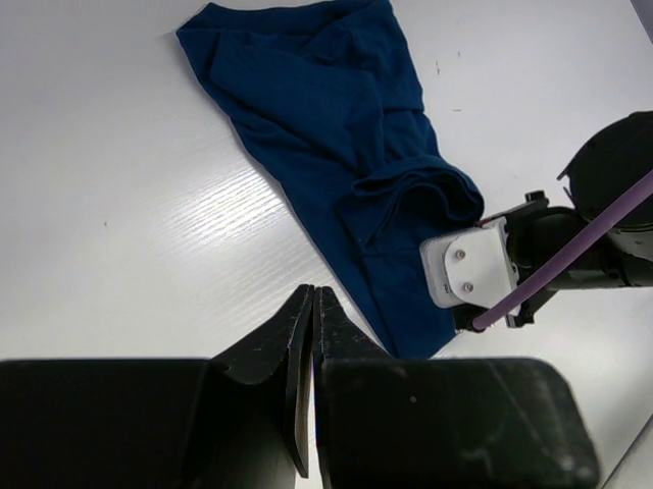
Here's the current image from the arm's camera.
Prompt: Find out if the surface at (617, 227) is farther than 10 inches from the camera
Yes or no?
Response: No.

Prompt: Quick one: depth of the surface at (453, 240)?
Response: About 227 millimeters.

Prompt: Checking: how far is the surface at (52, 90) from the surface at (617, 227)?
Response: About 392 millimeters.

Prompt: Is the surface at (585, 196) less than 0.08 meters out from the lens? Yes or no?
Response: No.

